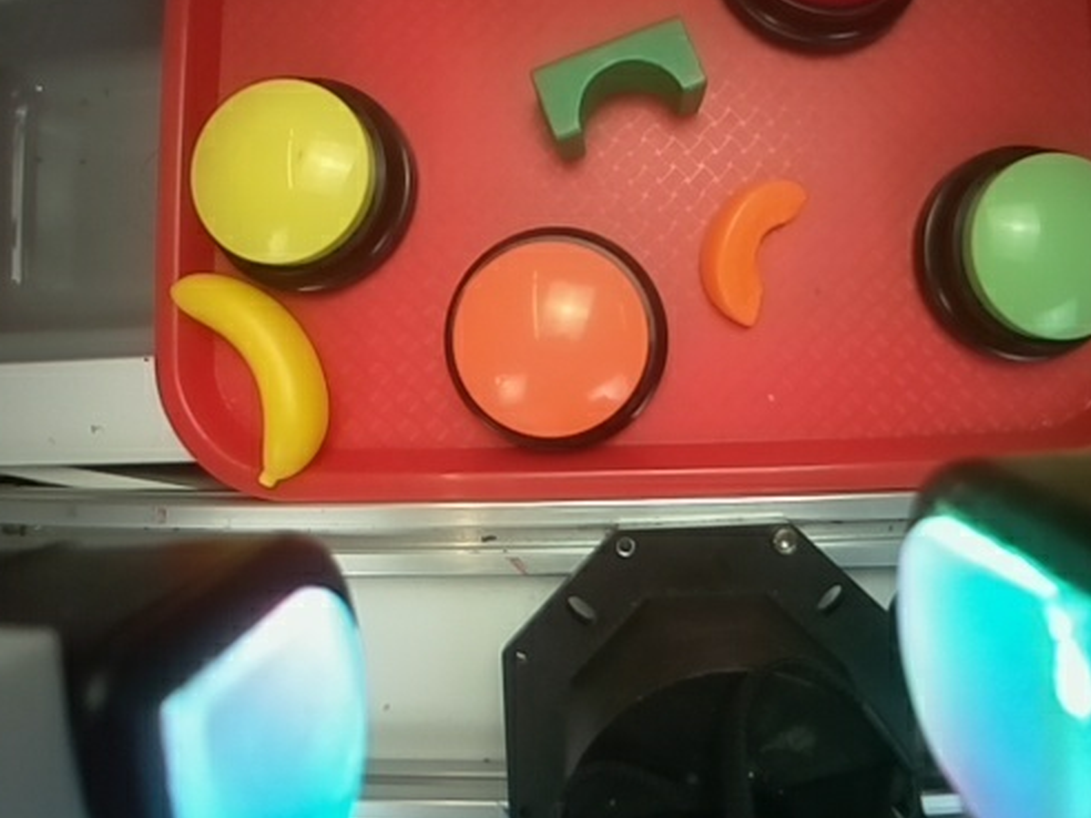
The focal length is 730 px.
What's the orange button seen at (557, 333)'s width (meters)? ~0.083 m.
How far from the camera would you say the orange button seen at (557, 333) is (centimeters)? ~27.6 cm.
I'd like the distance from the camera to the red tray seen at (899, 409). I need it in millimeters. ~308 mm.
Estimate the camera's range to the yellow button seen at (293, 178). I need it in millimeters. ~282 mm.
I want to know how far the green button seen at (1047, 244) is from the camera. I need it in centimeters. ~27.8 cm.
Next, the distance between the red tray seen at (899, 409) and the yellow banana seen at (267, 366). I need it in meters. ~0.260 m.
